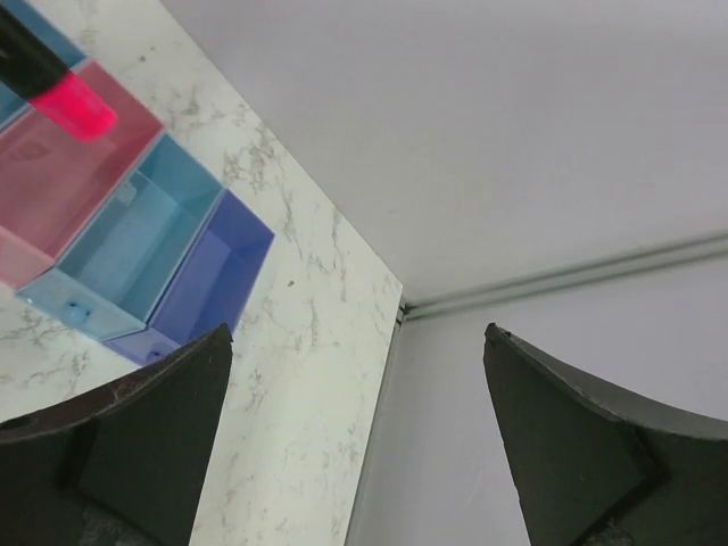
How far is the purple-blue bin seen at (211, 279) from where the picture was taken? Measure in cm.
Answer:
48.0
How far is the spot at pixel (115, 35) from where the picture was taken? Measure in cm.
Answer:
46.1
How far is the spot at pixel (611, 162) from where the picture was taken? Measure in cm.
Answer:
53.7
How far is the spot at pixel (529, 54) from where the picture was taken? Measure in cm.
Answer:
46.8
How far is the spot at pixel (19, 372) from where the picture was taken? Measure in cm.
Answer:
32.9
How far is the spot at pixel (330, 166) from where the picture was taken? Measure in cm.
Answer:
64.5
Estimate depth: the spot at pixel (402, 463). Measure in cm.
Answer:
65.2
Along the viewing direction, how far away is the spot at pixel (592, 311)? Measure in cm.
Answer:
63.0
